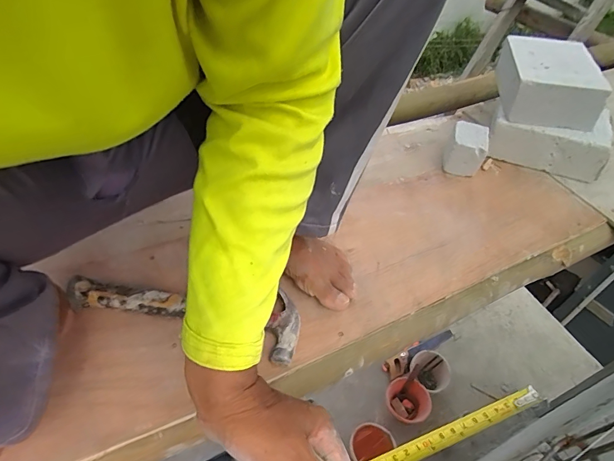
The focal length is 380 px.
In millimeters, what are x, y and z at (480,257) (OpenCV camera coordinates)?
(255, 41, 543)

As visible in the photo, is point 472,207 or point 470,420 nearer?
point 470,420

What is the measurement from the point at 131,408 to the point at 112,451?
1.64 inches

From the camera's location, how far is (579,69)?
0.657m

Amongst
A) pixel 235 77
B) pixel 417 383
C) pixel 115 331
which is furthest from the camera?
pixel 417 383

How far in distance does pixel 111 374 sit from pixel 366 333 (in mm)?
294

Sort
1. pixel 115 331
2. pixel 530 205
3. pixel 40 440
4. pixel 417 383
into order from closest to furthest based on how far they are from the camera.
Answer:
pixel 40 440
pixel 115 331
pixel 530 205
pixel 417 383

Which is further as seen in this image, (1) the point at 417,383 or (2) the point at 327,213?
(1) the point at 417,383

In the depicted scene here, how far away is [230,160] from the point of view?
0.272 metres

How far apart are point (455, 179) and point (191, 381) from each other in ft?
1.925

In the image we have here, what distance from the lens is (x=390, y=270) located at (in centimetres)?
53.5

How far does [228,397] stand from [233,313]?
5.6 cm

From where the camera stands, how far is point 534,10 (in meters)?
1.597

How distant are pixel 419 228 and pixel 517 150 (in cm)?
27.8

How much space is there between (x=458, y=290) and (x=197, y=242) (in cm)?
37.0

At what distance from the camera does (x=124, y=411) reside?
40.9cm

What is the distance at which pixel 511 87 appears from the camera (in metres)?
0.693

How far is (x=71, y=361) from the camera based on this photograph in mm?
443

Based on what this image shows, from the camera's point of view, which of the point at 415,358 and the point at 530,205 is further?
the point at 415,358

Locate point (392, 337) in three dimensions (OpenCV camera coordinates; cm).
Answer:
(11.2, 14.0, 48.2)

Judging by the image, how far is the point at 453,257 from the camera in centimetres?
53.8

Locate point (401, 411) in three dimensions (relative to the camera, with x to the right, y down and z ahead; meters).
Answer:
(0.545, 1.039, 2.093)

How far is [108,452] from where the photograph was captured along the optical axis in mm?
380
